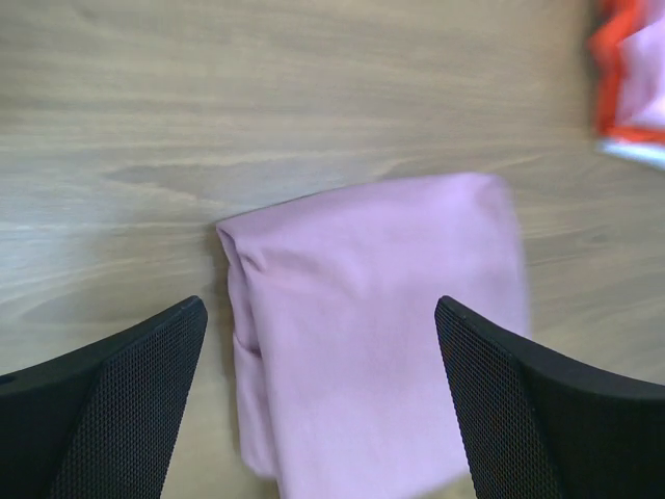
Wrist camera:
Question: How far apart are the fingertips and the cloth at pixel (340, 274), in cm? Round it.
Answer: It's 12 centimetres.

